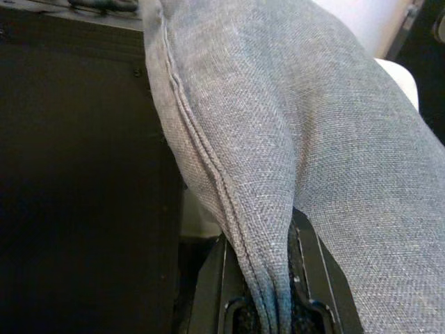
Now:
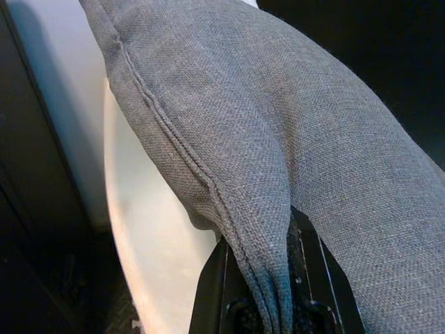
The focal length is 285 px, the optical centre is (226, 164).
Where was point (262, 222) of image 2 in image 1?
moved
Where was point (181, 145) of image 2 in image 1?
moved
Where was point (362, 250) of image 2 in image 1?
moved
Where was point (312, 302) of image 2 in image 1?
on the gripper
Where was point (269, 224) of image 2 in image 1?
moved
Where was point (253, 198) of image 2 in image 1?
moved
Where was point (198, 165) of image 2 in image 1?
moved
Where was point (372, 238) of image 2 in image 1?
moved
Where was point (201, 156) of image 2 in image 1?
moved
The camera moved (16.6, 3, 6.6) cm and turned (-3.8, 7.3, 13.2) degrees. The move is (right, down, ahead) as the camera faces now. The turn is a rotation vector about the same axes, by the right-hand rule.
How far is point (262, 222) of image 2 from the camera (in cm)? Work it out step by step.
Same point in image 1: it moved, so can't triangulate
Depth by eye ≈ 7.3 cm
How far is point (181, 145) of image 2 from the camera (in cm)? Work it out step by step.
Same point in image 1: it moved, so can't triangulate
Depth by eye ≈ 9.8 cm
